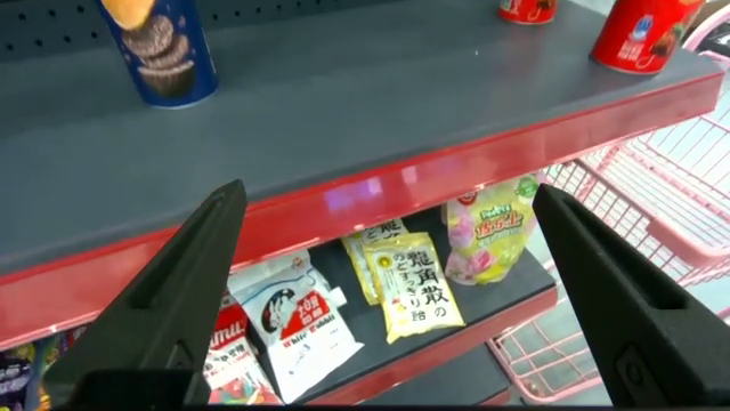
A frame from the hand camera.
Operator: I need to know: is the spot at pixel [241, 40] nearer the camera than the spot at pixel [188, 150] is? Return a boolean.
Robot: false
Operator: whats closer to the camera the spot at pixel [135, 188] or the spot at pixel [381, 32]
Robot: the spot at pixel [135, 188]
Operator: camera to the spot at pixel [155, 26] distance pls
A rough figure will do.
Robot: 27 centimeters
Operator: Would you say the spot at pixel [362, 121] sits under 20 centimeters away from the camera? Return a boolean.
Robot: false
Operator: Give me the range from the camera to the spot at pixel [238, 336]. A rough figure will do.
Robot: 55 centimeters
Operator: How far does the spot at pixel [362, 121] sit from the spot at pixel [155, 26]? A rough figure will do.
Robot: 16 centimeters
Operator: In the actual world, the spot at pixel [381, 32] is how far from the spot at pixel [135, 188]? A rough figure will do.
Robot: 31 centimeters
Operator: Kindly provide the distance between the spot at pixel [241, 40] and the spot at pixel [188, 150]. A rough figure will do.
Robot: 20 centimeters
